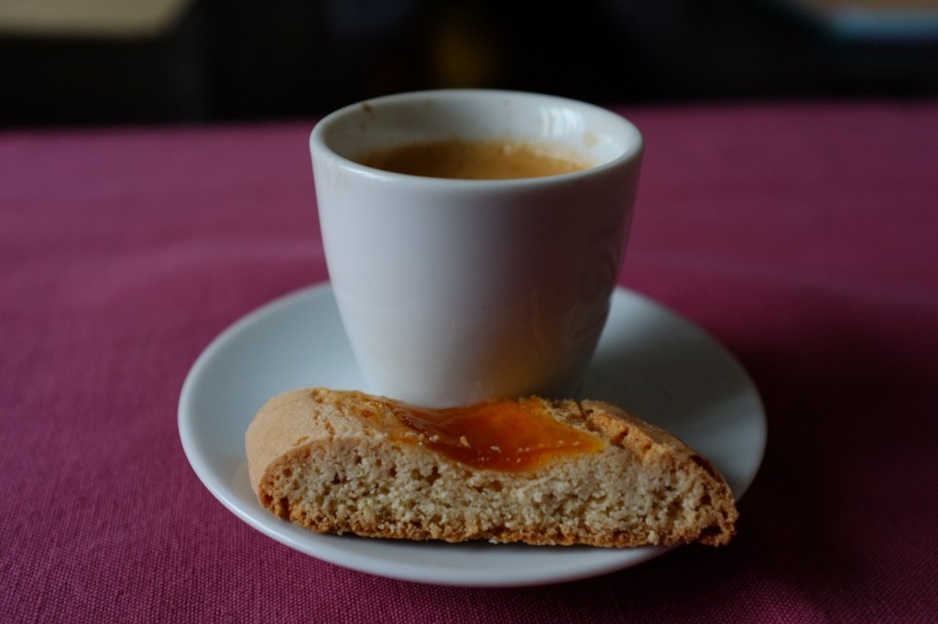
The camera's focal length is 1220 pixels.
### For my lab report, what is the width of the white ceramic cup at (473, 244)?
2.6 inches

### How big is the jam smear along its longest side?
1.5 inches

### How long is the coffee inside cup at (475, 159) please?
2.1 inches

